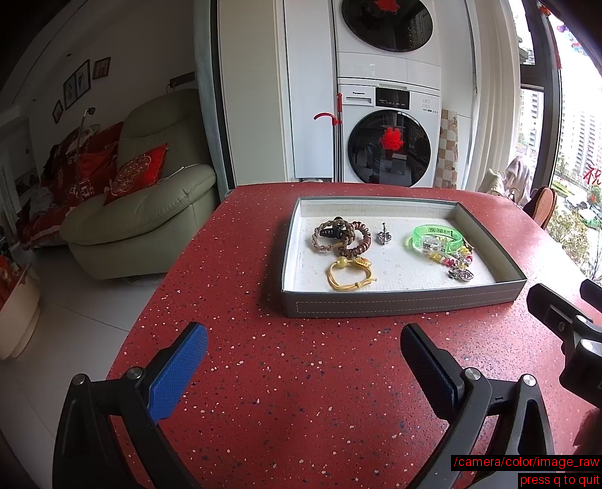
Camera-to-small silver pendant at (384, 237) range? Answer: 312 millimeters
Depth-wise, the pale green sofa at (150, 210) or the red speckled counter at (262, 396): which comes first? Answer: The red speckled counter
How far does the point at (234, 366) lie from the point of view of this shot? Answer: 184 millimeters
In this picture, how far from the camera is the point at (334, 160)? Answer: 1070 millimeters
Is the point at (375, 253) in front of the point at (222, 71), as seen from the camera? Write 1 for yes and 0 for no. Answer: 1
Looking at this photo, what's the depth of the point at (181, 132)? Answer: 1153 millimeters
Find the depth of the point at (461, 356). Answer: 167 millimeters
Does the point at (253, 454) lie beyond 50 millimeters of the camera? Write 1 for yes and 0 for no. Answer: 1
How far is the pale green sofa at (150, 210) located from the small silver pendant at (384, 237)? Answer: 888 millimeters
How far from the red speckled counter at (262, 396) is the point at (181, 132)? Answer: 1518 millimeters
